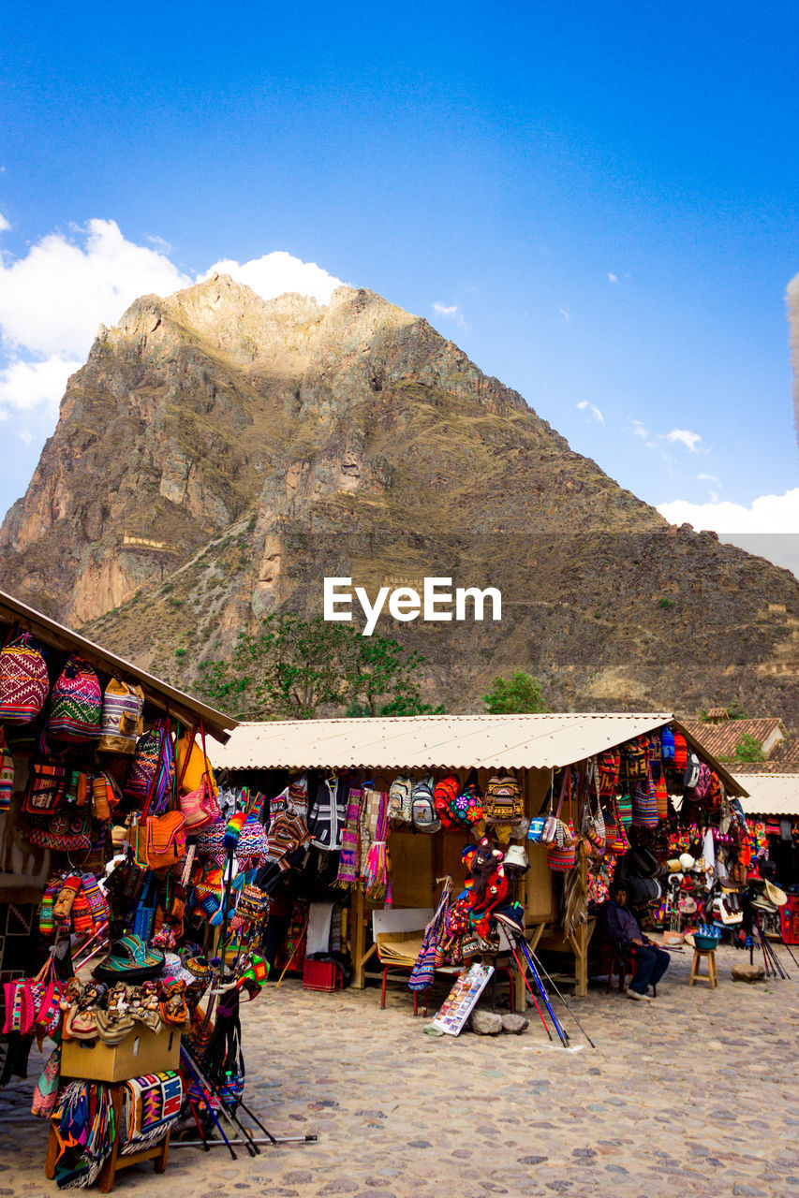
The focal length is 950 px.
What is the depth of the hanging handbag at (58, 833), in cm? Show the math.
Edges: (27, 831), (90, 830)
Actual size ≈ 34.8 cm
Size in the image = √((90 - 27)² + (831 - 830)²) = 63 px
Distance = focal length · actual size / size in the image = 950 · 34.8 / 63 = 524.8 cm
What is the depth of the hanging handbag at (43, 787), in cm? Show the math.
Edges: (52, 760), (39, 815)
Actual size ≈ 29.9 cm
Size in the image = √((52 - 39)² + (815 - 760)²) = 57 px
Distance = focal length · actual size / size in the image = 950 · 29.9 / 57 = 498.3 cm
